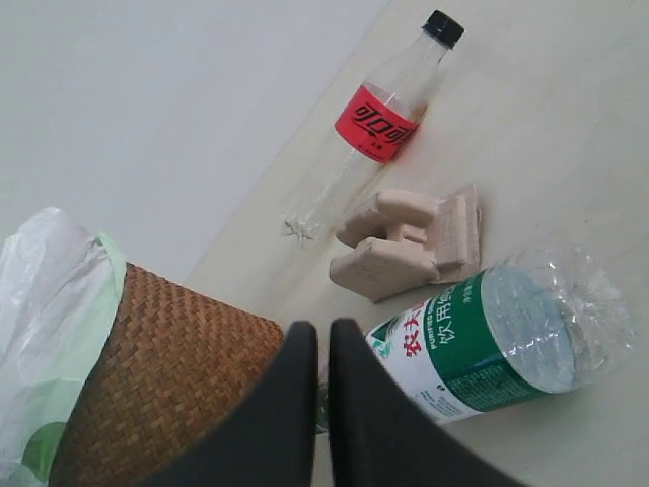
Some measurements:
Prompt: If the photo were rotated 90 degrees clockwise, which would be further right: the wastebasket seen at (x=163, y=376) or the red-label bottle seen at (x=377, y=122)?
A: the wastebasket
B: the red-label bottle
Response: B

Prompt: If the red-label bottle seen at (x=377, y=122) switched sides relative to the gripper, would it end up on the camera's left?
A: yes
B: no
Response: A

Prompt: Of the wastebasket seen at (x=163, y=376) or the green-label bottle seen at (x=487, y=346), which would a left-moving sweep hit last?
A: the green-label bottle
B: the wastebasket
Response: B

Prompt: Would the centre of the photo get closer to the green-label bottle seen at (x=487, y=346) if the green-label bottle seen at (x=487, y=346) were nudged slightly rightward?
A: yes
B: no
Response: B

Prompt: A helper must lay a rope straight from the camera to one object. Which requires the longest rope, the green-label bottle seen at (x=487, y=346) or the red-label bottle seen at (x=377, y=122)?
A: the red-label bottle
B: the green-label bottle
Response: A

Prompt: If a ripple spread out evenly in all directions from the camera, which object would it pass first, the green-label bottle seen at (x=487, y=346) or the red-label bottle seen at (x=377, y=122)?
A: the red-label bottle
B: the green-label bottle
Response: B

